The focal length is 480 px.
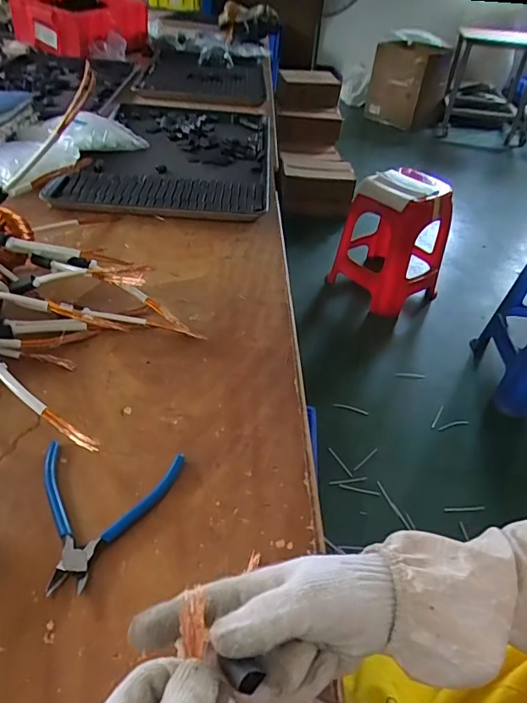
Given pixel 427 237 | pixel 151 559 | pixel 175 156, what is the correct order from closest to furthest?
pixel 151 559, pixel 175 156, pixel 427 237

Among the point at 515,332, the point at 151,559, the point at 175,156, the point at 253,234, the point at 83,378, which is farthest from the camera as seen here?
the point at 515,332

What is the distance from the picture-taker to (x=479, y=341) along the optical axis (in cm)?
186.3

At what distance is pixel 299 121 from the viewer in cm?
264.0

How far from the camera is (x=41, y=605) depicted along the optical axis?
36.4 centimetres

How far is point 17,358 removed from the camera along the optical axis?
21.62 inches

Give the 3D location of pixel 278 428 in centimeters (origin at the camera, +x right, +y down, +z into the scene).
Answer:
(1.6, 8.2, 50.9)

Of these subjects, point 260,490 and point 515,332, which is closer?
point 260,490

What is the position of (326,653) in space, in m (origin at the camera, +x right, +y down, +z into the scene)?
(0.039, 0.187, 0.298)

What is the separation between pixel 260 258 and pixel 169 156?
432mm

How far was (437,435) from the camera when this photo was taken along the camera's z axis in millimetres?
1508

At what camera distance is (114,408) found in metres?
0.51

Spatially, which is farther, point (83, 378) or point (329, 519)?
point (329, 519)

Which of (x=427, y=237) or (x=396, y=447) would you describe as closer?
(x=396, y=447)

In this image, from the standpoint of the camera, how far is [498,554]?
342 mm

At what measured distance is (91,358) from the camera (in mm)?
568

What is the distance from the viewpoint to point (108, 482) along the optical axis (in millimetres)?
448

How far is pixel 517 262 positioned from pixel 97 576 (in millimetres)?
2662

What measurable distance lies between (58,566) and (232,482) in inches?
6.29

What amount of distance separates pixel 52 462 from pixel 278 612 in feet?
0.89

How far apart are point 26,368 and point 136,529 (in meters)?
0.24

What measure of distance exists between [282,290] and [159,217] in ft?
0.93

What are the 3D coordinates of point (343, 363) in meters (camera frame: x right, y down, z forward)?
(0.277, 0.042, 1.659)
